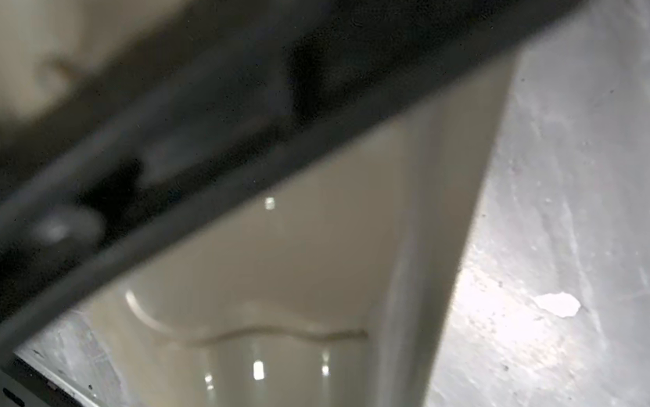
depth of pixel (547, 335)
19.2 cm

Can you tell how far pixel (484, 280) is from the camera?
19.1 cm

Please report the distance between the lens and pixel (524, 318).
19.2 cm

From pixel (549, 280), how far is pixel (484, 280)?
2.0 cm

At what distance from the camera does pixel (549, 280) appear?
18.6 cm

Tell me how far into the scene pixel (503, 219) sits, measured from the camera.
18.2 cm

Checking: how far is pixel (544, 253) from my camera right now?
18.3 cm

